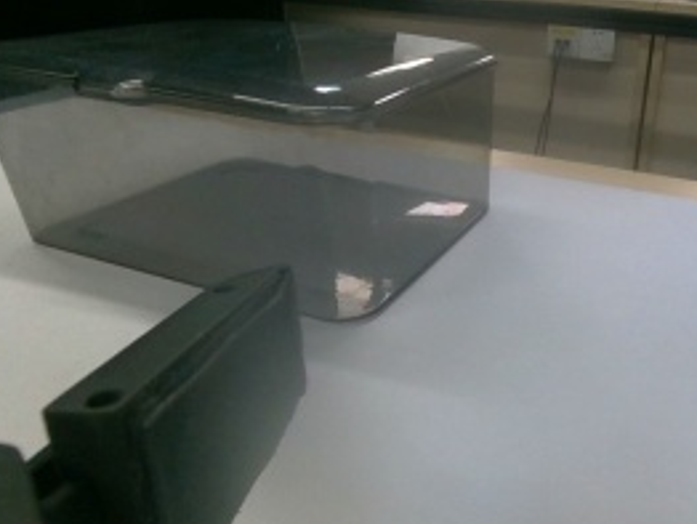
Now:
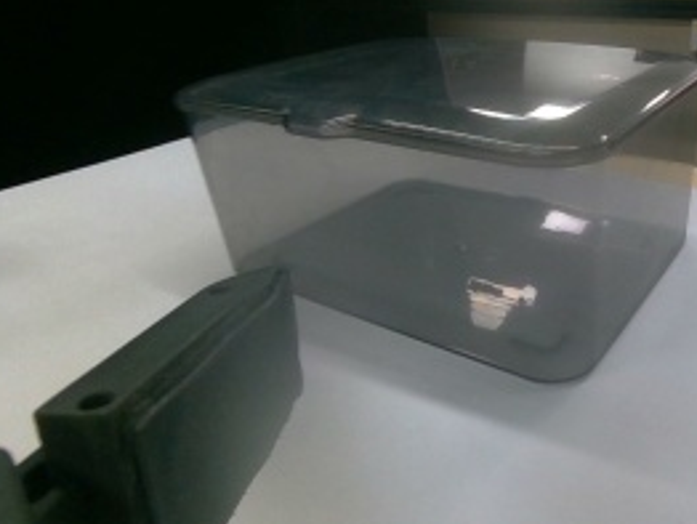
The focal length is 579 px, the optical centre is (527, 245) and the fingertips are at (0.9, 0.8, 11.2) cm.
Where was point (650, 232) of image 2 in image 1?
[453, 200]
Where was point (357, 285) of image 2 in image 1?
[167, 248]
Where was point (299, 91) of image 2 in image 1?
[93, 57]
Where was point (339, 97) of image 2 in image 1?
[133, 63]
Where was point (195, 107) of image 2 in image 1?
out of view
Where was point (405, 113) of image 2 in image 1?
[194, 78]
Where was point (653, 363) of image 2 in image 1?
[440, 306]
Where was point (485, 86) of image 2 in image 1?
[278, 58]
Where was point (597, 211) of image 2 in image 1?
[396, 180]
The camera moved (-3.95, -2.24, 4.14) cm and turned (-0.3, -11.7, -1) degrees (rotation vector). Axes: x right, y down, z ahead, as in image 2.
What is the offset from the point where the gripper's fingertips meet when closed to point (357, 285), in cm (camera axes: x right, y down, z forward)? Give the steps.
In image 1: (167, 248)
Lens distortion: small
Corrected for the turn = (167, 248) rotated by (0.3, 11.7, 1) degrees = (314, 240)
Disparity in y = 240 - 285 = -45 px
Pixels from centre = 240 - 245 = -5 px
Depth = (focal length * move down - pixels from centre * move ahead) / disparity = (579 * (-2.24) - (-5) * 4.14) / (-45) = (-1296.96 - (-20.7)) / (-45) = -1276.26 / (-45) = 28.4 cm
Right of the camera = (x - centre x) * depth / focal length = (357 - 527) * 28.4 / 579 = -8.3 cm
Down from the camera = (y - centre y) * depth / focal length = (285 - 245) * 28.4 / 579 = 2.0 cm
From the fingertips = (right, down, depth) - fingertips = (-8.3, 2.0, 28.4) - (0.9, 0.8, 11.2) = (-9.2, 1.2, 17.2) cm
Between the fingers? no
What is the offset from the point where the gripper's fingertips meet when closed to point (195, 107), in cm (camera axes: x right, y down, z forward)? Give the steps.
In image 1: out of view, so can't triangulate
Estimated depth ≈ 27.6 cm
Right of the camera ≈ -16.0 cm
Down from the camera ≈ -6.6 cm
From the fingertips = (right, down, depth) - fingertips = (-16.0, -6.6, 27.6) - (0.9, 0.8, 11.2) = (-16.9, -7.4, 16.4) cm
Between the fingers? no
